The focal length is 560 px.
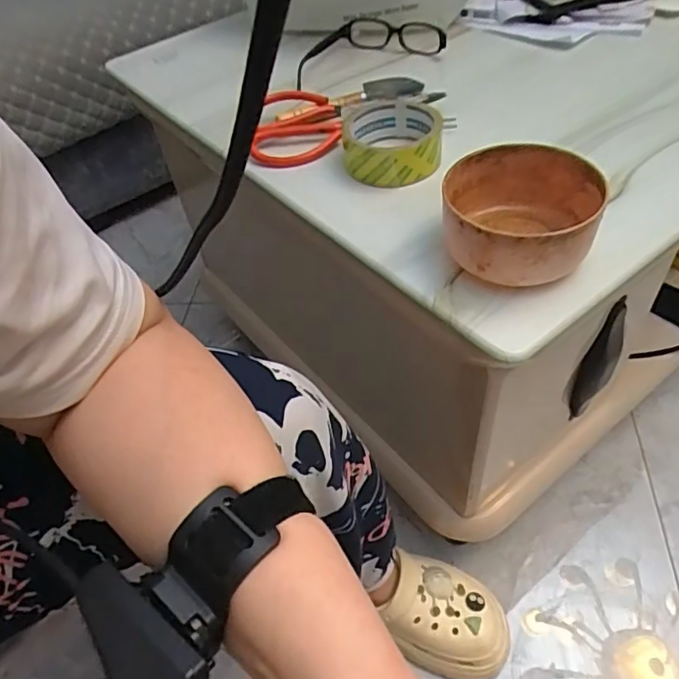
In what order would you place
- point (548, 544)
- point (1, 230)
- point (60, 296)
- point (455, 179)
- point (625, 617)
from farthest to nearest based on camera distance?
point (548, 544), point (625, 617), point (455, 179), point (60, 296), point (1, 230)

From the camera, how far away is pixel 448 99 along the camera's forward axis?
1.924 feet

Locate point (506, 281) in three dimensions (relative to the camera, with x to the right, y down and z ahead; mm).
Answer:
(118, -41, 397)

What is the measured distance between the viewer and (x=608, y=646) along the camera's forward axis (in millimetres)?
690

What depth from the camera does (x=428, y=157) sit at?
0.498 meters

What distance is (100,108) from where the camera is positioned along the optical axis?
1041 mm

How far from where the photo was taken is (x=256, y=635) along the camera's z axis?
0.217 metres

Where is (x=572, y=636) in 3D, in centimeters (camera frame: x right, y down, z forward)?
(29.0, 36.9, 69.9)

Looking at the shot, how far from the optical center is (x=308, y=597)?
0.698 feet

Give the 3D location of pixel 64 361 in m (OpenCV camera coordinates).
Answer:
(-0.121, 0.010, 0.246)

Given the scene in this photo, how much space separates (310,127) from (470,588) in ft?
1.837

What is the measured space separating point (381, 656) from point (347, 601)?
0.022 meters

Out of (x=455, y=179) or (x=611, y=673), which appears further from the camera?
(x=611, y=673)

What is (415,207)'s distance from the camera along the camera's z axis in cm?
50.2

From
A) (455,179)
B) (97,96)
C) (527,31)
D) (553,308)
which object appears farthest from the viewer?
(97,96)

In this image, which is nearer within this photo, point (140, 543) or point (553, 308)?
point (140, 543)

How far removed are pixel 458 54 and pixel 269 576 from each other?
642mm

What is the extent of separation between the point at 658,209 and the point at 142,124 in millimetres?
907

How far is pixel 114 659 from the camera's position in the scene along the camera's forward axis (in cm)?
21.1

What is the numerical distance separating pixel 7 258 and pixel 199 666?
169 millimetres

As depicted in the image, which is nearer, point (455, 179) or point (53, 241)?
point (53, 241)

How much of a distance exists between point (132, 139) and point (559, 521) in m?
1.011

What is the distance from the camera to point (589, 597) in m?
0.725
